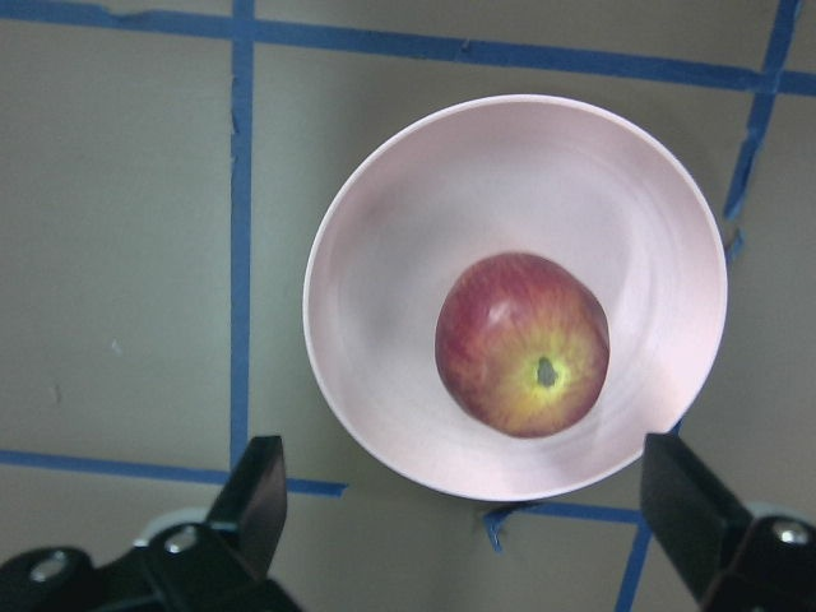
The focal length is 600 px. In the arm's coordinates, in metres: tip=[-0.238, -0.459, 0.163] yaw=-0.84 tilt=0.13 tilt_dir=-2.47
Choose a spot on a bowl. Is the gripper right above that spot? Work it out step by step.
Bowl: pixel (551, 177)
Spot straight below the gripper: (452, 326)
Offset right in the picture: about 0.047 m
Offset up in the picture: about 0.052 m
Picture right, in the arm's axes = (cos(yaw), sin(yaw)) = (cos(-0.84), sin(-0.84)) = (0.667, -0.745)
Picture up, in the arm's axes = (-sin(yaw), cos(yaw)) = (0.745, 0.667)
Move = offset right * picture right + offset up * picture up = 0.047 * (0.667, -0.745) + 0.052 * (0.745, 0.667) = (0.070, 0.000) m
New position = tip + move = (-0.238, -0.459) + (0.070, 0.000) = (-0.168, -0.459) m
Distance to move = sqrt(0.070^2 + 0.000^2) = 0.070 m
Lined up (within 0.02 m)? 0.070 >= 0.02, so no
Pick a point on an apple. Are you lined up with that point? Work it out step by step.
Apple: pixel (523, 330)
Spot straight below the gripper: (452, 326)
Offset right in the picture: about 0.027 m
Offset up in the picture: about 0.003 m
Picture right, in the arm's axes = (cos(yaw), sin(yaw)) = (cos(-0.84), sin(-0.84)) = (0.667, -0.745)
Picture up, in the arm's axes = (-sin(yaw), cos(yaw)) = (0.745, 0.667)
Move = offset right * picture right + offset up * picture up = 0.027 * (0.667, -0.745) + 0.003 * (0.745, 0.667) = (0.020, -0.018) m
New position = tip + move = (-0.238, -0.459) + (0.020, -0.018) = (-0.218, -0.477) m
Distance to move = sqrt(0.020^2 + (-0.018)^2) = 0.027 m
Lined up (within 0.02 m)? 0.027 >= 0.02, so no
